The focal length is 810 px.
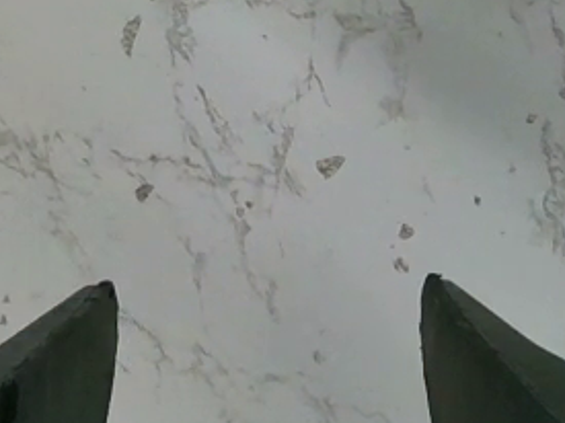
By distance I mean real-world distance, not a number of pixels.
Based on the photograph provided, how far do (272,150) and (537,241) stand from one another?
0.309 feet

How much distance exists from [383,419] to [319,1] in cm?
15.0

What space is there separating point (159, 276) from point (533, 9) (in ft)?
0.592

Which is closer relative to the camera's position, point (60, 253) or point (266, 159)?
point (266, 159)

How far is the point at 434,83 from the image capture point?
24.5cm

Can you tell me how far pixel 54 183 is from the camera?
1.133 feet

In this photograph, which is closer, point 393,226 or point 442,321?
point 442,321

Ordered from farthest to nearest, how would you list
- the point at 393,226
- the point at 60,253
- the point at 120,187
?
the point at 60,253
the point at 120,187
the point at 393,226

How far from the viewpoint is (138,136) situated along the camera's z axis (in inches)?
12.31

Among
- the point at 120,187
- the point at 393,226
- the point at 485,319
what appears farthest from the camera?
the point at 120,187

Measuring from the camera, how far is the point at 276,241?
11.60 inches

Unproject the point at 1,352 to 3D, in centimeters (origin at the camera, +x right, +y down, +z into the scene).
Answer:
(-3.7, 1.8, 10.6)

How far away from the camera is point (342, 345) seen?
0.295 metres

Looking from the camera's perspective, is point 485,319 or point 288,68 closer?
point 485,319

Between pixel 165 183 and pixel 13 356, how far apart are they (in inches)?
8.26

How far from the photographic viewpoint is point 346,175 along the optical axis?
271 mm

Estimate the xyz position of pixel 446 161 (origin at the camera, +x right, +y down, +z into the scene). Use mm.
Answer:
(51, -16, 251)

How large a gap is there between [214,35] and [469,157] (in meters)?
0.098

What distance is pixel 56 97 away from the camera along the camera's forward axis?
12.93 inches

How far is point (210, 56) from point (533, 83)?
0.369ft

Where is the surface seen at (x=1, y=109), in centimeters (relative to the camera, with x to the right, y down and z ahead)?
(-12.2, -4.4, 34.8)

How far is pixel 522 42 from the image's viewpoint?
0.228 m

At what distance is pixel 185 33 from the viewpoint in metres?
0.286
